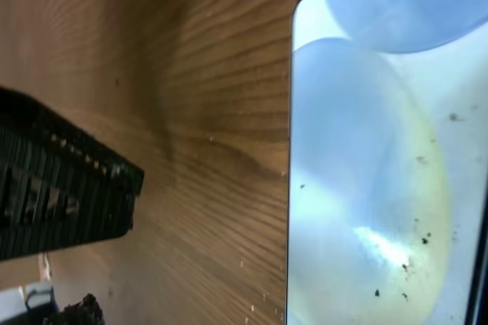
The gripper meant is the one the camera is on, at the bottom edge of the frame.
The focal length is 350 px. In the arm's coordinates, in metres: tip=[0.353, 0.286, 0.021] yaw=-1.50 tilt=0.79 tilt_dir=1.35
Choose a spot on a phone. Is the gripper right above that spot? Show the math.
Phone: pixel (412, 81)
Going straight down, the gripper lands at: (346, 283)
Gap right in the picture ≈ 0.017 m
Gap up in the picture ≈ 0.063 m
Picture right, in the arm's axes = (cos(yaw), sin(yaw)) = (cos(-1.50), sin(-1.50)) = (0.071, -0.997)
Picture up, in the arm's axes = (-sin(yaw), cos(yaw)) = (0.997, 0.071)
Move = gap right × picture right + gap up × picture up = 0.017 × (0.071, -0.997) + 0.063 × (0.997, 0.071) = (0.064, -0.012) m
Goal = tip + move = (0.353, 0.286) + (0.064, -0.012) = (0.417, 0.274) m
Distance to move = √(0.064² + (-0.012)²) = 0.065 m
Lined up (within 0.02 m)? 0.065 ≥ 0.02, so no
